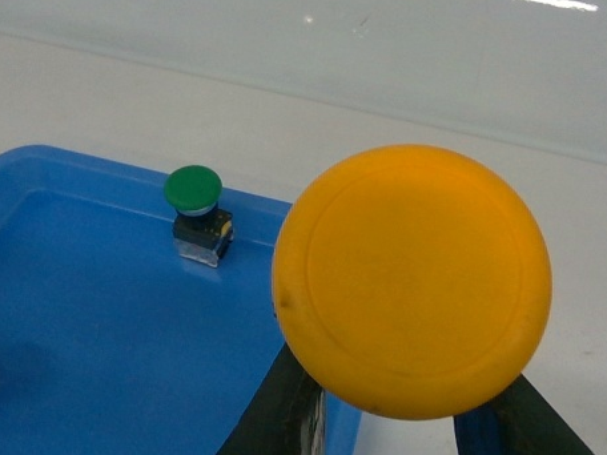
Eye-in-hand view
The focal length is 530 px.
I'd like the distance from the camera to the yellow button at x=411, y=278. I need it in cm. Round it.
7 centimetres
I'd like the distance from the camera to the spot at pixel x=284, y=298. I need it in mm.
71 millimetres
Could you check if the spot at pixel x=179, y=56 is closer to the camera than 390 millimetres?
no
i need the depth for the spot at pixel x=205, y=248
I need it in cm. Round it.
38 centimetres
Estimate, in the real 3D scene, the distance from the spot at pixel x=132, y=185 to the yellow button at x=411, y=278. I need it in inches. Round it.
15 inches
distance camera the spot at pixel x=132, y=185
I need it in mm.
421 millimetres
